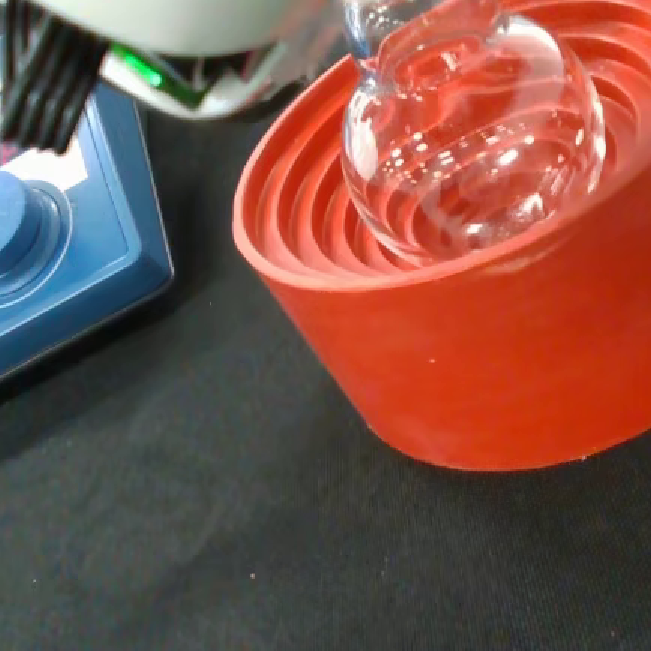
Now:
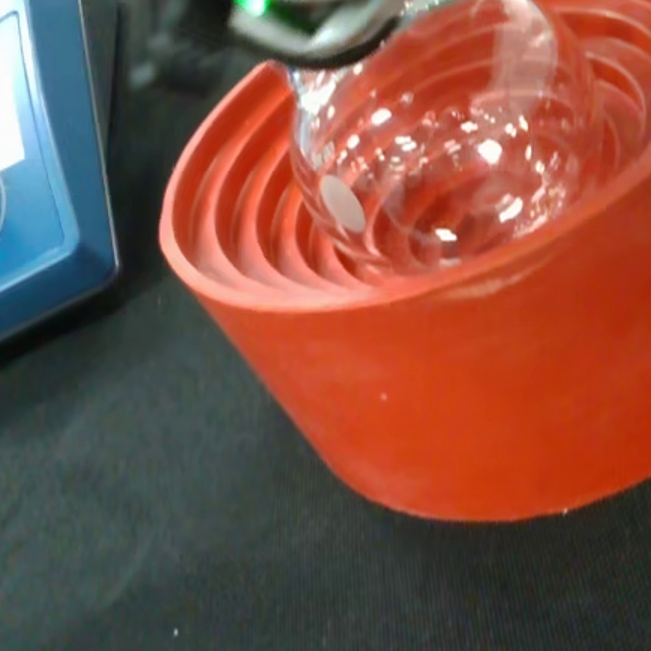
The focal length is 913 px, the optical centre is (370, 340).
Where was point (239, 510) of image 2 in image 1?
[299, 474]
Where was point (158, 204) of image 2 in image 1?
[206, 218]
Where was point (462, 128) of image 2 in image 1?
[487, 141]
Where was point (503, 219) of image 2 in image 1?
[520, 213]
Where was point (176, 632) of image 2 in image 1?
[253, 575]
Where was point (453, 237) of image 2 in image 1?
[479, 230]
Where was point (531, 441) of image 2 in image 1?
[554, 395]
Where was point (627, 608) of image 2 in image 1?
[638, 530]
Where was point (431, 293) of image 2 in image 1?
[471, 270]
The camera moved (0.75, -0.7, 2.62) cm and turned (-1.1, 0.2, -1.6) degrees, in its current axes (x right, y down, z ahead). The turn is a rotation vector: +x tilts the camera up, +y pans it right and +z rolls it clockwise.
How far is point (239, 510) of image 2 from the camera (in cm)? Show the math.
Match in image 1: (299, 474)
Lens distortion: small
Corrected for the turn = (299, 474) rotated by (1.1, -0.2, 1.6) degrees = (293, 454)
Parallax in y = 454 - 510 = -56 px
Pixels from centre = 454 - 340 = 114 px
Depth = (focal length * move down - pixels from centre * move ahead) / parallax = (913 * (-0.7) - 114 * 2.62) / (-56) = (-639.1 - 298.68) / (-56) = -937.78 / (-56) = 16.7 cm
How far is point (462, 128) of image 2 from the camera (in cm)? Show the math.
Match in image 1: (487, 141)
Lens distortion: small
Corrected for the turn = (487, 141) rotated by (1.1, -0.2, 1.6) degrees = (490, 126)
Parallax in x = 490 - 462 = 28 px
Pixels from centre = 490 - 370 = 120 px
Depth = (focal length * move right - pixels from centre * move ahead) / parallax = (913 * 0.75 - 120 * 2.62) / 28 = (684.75 - 314.4) / 28 = 370.35 / 28 = 13.2 cm
